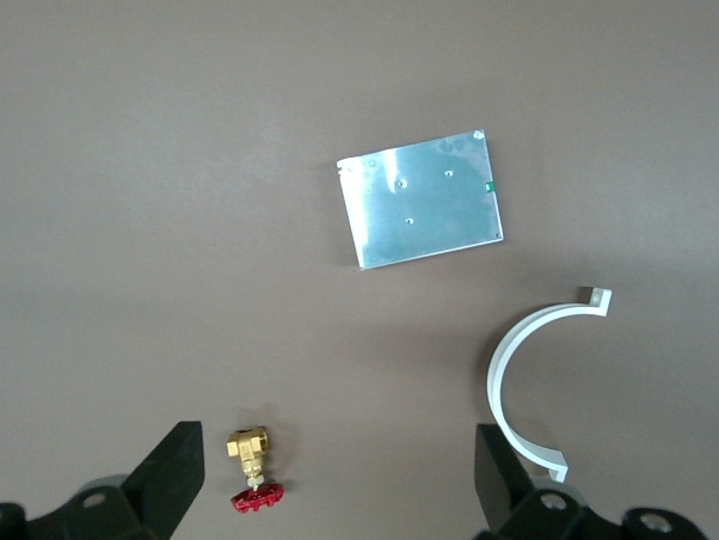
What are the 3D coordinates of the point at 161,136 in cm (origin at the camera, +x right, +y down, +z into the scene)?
(-19.1, -12.9, 44.9)

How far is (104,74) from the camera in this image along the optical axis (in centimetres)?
44.4

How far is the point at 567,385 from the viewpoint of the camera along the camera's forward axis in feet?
1.510

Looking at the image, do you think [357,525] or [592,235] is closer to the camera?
[592,235]

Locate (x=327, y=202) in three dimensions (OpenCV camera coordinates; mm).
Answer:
(-31, -65, 450)

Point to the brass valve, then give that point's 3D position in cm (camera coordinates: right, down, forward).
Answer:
(251, 465), at (-10.7, 19.4, 45.9)

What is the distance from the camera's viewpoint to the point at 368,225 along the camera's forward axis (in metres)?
0.412

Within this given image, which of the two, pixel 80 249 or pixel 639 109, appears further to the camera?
pixel 80 249

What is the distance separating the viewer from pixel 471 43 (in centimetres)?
42.8

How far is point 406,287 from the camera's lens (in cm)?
45.6

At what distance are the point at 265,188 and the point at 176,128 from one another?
4.05 inches

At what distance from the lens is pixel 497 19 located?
0.424 meters

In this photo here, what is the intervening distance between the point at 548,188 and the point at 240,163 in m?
0.297

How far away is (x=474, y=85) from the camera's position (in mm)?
432

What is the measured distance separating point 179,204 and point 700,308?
52.3cm

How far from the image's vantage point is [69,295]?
1.545 feet

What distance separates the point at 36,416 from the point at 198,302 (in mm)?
216

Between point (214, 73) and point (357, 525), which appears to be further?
point (357, 525)
